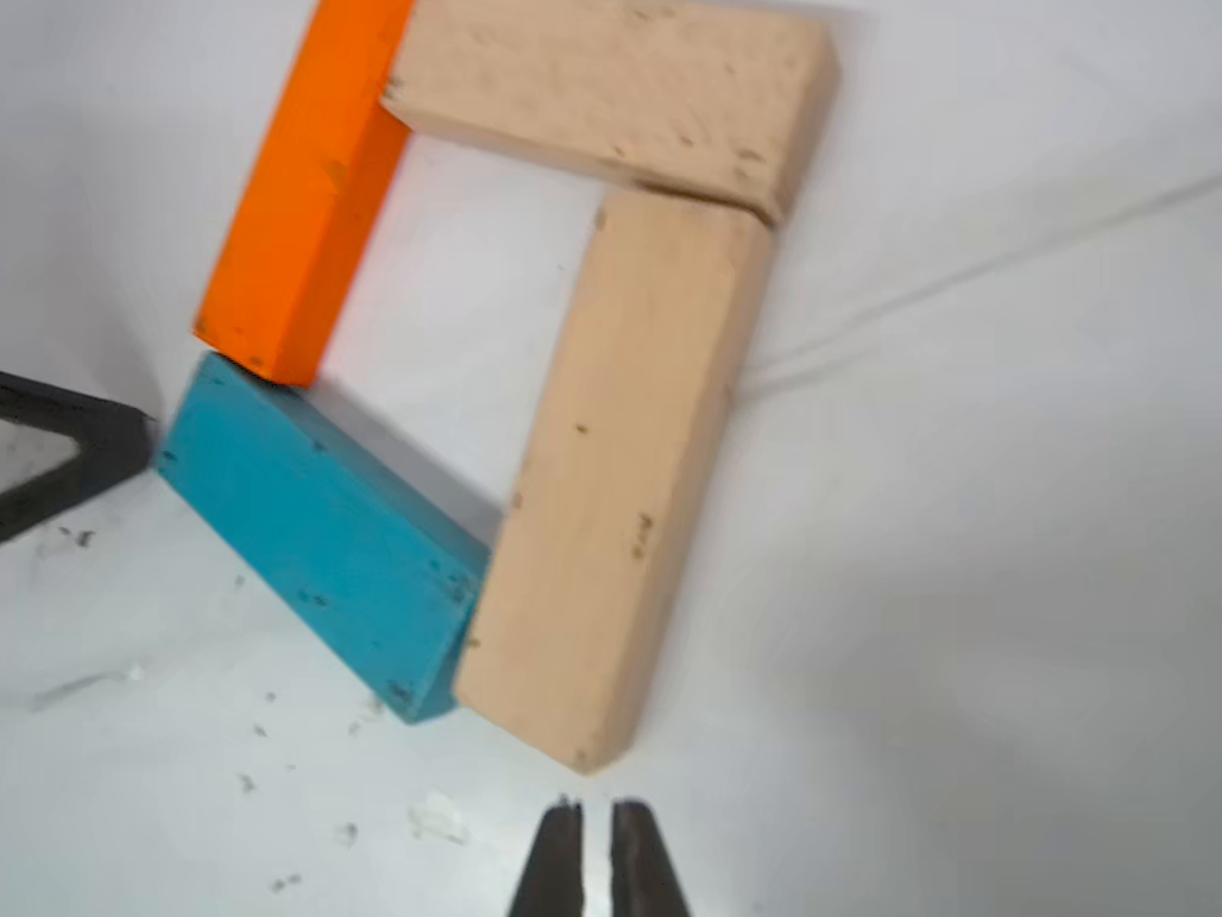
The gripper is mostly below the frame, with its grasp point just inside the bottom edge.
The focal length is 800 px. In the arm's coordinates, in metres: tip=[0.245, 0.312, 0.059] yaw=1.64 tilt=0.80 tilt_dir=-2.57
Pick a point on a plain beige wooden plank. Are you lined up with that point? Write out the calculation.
Plain beige wooden plank: at (623, 462)
Going straight down, the gripper lands at: (718, 778)
Gap right in the picture ≈ -0.010 m
Gap up in the picture ≈ 0.050 m
Picture right, in the arm's axes = (cos(yaw), sin(yaw)) = (cos(1.64), sin(1.64)) = (-0.069, 0.998)
Picture up, in the arm's axes = (-sin(yaw), cos(yaw)) = (-0.998, -0.069)
Move = gap right · picture right + gap up · picture up = -0.010 · (-0.069, 0.998) + 0.050 · (-0.998, -0.069) = (-0.049, -0.013) m
New position = tip + move = (0.245, 0.312) + (-0.049, -0.013) = (0.196, 0.299) m
Distance to move = √((-0.049)² + (-0.013)²) = 0.051 m
Lined up (within 0.02 m)? 0.051 ≥ 0.02, so no
